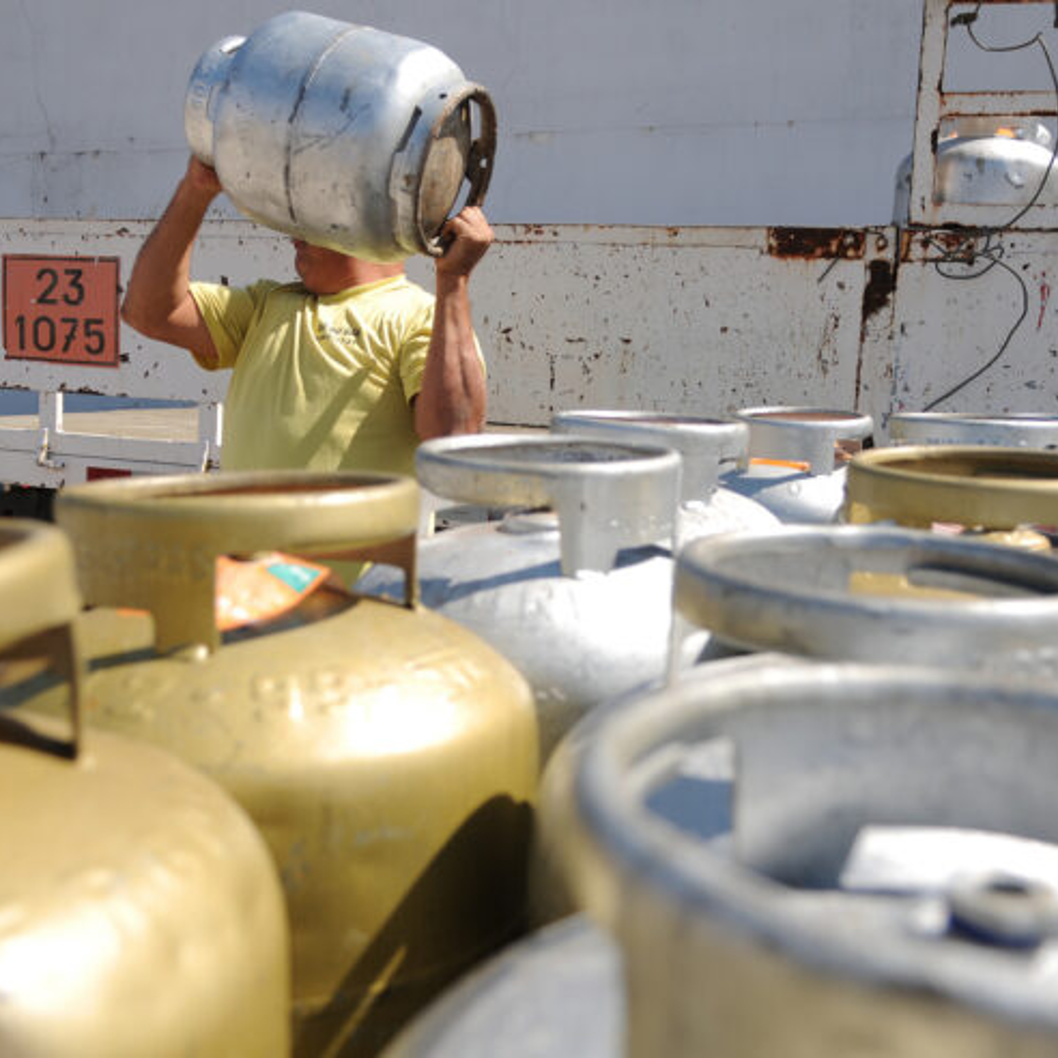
Euclidean distance the man carrying gas cylinder @ (319, 342) to the orange hazard placard @ (61, 310):
2.25 m
the spot at pixel (398, 867)–the spot at pixel (605, 295) distance:
2.59 m
camera depth of the man carrying gas cylinder @ (319, 342):
2.39 m
far object the orange hazard placard @ (61, 310) vs the spot at pixel (856, 861):
the orange hazard placard @ (61, 310)
the spot at pixel (398, 867) or the spot at pixel (1046, 241) nearer camera:
the spot at pixel (398, 867)
distance camera to the spot at pixel (605, 295):
3.84 m
